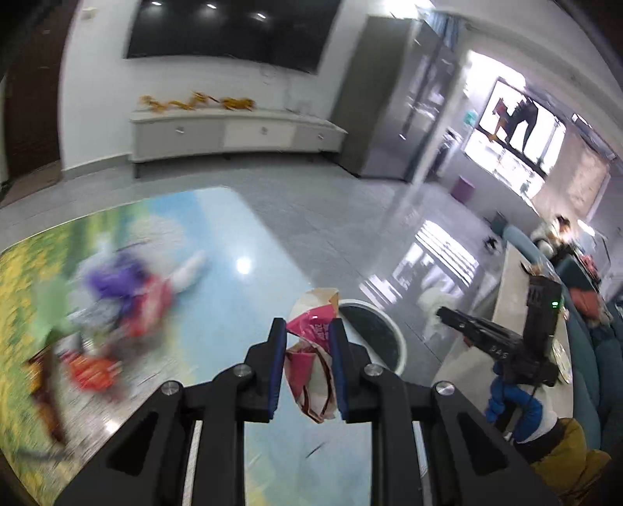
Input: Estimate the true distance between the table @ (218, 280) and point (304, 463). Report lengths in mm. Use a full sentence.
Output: The estimated distance from point (304, 463) to the table @ (218, 280) is 245 mm.
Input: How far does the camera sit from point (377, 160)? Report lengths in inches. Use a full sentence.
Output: Looking through the camera, point (377, 160) is about 82.0 in away.
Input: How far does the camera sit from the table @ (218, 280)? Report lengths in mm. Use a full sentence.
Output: From the viewpoint of this photo, the table @ (218, 280) is 303 mm away.
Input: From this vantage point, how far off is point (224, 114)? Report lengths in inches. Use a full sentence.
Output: Seen from the camera, point (224, 114) lies at a depth of 51.1 in.
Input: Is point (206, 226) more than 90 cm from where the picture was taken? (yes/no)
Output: No.
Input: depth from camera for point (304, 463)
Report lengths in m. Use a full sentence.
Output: Measured from the camera, point (304, 463) is 0.171 m away.
